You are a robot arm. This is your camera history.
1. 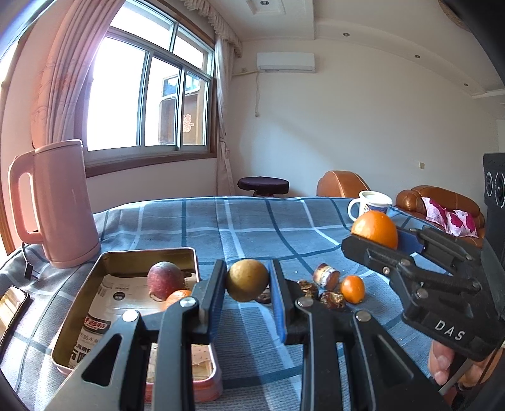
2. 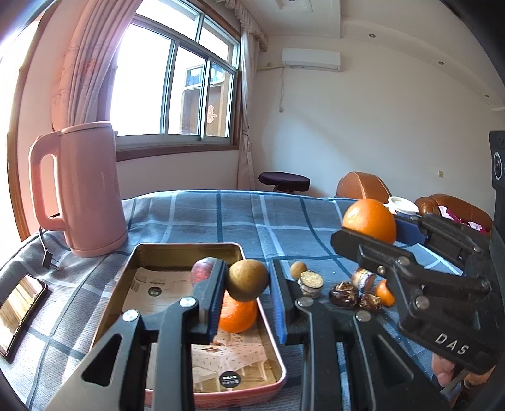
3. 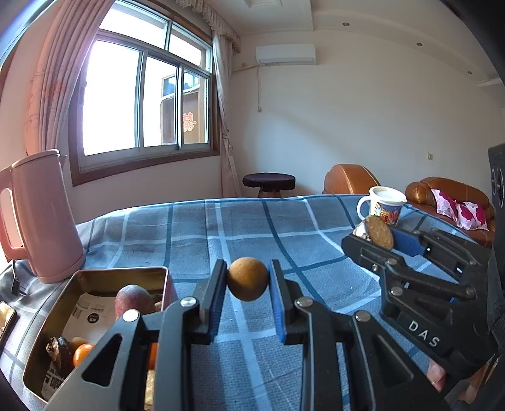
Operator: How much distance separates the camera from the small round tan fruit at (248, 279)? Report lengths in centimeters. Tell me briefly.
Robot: Close to 10.4 centimetres.
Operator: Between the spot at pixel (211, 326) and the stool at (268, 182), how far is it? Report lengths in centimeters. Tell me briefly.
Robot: Roughly 203.1 centimetres.
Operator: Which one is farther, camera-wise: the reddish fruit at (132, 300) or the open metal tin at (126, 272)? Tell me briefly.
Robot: The open metal tin lies farther out.
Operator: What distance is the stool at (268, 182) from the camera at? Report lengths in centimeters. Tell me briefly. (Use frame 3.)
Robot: Its depth is about 204.5 centimetres.
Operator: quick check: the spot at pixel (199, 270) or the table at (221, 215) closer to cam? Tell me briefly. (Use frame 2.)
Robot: The spot at pixel (199, 270) is nearer.
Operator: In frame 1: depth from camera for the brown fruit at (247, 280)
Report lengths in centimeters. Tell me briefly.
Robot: Estimated at 10.3 centimetres.
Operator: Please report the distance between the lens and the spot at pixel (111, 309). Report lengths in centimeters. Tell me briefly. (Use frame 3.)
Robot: I'd estimate 18.7 centimetres.
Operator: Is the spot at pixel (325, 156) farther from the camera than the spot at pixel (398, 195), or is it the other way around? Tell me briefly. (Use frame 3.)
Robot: I think the spot at pixel (325, 156).
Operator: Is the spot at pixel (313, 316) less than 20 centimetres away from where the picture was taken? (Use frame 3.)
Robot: Yep
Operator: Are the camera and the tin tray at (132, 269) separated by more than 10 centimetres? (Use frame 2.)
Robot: Yep
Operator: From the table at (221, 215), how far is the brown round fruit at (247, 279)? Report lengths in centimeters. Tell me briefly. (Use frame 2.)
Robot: It's about 31.7 centimetres.
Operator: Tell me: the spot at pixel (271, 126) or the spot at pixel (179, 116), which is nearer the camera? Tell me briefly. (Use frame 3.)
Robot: the spot at pixel (179, 116)
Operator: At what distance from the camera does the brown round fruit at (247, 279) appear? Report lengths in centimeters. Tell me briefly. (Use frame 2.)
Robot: Roughly 10.3 centimetres from the viewpoint.
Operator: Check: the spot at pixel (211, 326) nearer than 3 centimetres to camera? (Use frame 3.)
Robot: Nope
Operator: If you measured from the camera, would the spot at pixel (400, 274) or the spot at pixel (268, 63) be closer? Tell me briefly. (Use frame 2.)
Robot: The spot at pixel (400, 274) is the nearer one.
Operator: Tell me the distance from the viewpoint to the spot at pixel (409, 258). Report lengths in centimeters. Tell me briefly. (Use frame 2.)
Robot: 7.0 centimetres from the camera.
